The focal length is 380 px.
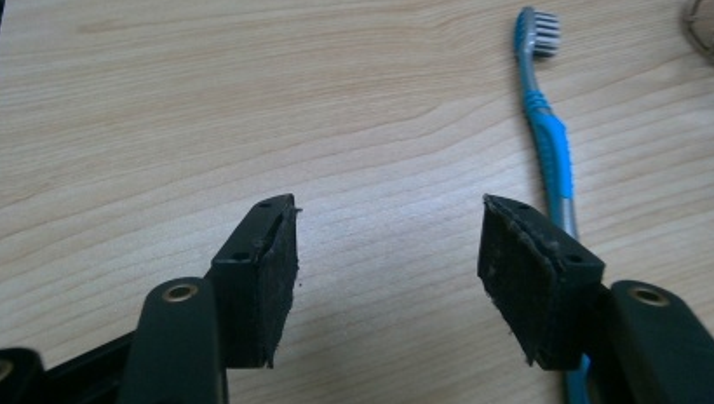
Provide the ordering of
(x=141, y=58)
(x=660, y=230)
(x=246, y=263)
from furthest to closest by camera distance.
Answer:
(x=141, y=58) → (x=660, y=230) → (x=246, y=263)

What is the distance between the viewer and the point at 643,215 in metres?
0.141

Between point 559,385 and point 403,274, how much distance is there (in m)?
0.057

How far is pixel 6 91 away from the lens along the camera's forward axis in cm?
16.5

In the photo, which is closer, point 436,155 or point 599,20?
point 436,155

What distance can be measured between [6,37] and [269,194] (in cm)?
16.0

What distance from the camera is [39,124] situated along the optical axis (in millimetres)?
157

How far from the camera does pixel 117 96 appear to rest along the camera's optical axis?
0.540 ft

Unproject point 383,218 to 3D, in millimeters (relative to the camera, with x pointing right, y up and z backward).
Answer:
(10, -6, -139)

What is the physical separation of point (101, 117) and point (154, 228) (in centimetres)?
6.2

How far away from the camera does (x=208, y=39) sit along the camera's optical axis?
0.182 m

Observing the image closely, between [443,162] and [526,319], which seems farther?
[443,162]

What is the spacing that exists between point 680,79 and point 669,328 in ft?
0.555

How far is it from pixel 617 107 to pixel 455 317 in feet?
0.397

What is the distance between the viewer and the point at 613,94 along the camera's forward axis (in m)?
0.168

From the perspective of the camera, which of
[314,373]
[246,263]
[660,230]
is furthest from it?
[660,230]

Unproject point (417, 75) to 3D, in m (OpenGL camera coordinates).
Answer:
(0.027, 0.057, -0.172)

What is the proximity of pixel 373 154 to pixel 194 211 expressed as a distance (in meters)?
0.072

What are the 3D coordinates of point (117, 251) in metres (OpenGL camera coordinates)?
(-0.085, -0.018, -0.132)

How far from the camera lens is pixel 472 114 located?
162 millimetres

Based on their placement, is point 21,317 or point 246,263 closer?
point 246,263

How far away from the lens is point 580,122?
161 mm

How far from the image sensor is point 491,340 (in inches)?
4.72
